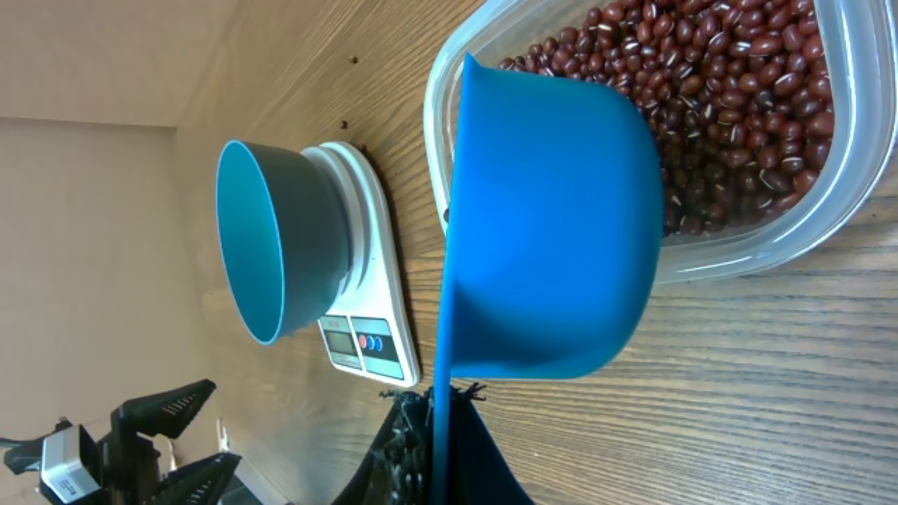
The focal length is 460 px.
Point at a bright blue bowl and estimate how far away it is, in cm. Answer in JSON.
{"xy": [278, 208], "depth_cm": 30.7}
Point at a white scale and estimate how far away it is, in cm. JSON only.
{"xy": [366, 334], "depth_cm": 40.8}
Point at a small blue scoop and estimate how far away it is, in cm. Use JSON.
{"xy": [553, 237], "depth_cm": 9.6}
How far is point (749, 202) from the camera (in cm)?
14.2
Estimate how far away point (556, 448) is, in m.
0.280
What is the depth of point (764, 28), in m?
0.136
